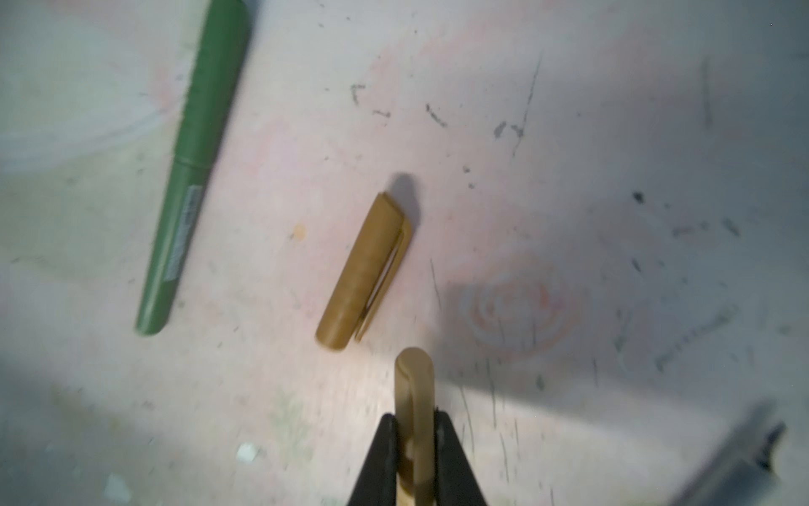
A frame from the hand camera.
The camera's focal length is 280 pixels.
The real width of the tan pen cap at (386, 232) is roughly 1.8 cm.
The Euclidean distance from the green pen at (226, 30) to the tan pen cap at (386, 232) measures 9.0 cm.
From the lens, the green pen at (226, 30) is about 10.3 cm away.
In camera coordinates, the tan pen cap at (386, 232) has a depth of 9.8 cm.
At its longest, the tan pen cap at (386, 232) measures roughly 5.6 cm.
